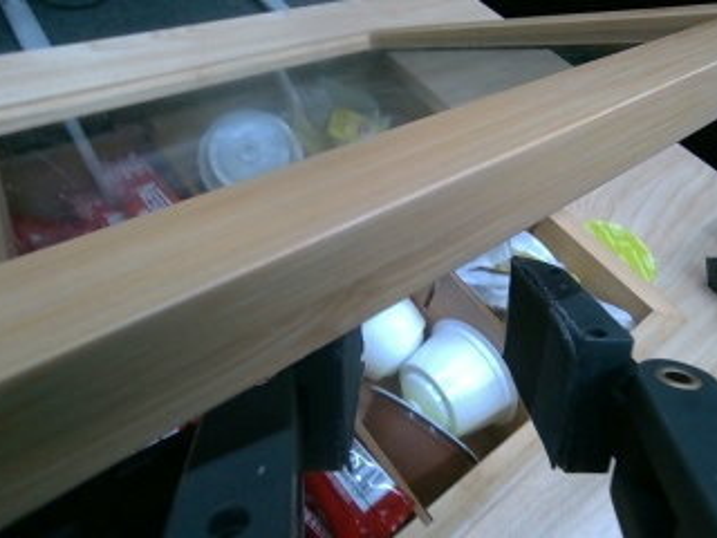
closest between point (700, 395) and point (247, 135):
Point (700, 395).
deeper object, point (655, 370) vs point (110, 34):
Point (110, 34).
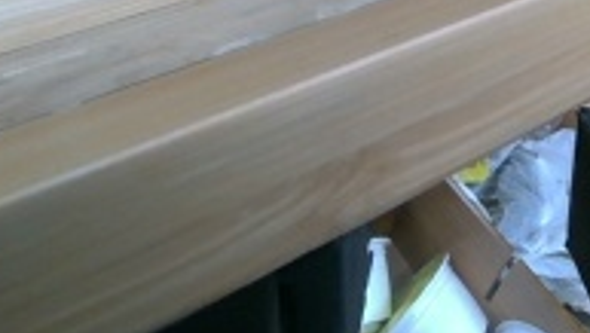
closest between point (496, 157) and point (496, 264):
Point (496, 264).
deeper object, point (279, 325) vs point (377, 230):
Point (377, 230).
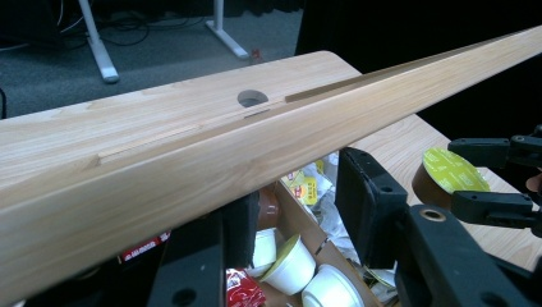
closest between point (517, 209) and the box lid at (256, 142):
The box lid at (256, 142).
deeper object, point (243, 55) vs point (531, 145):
Point (243, 55).
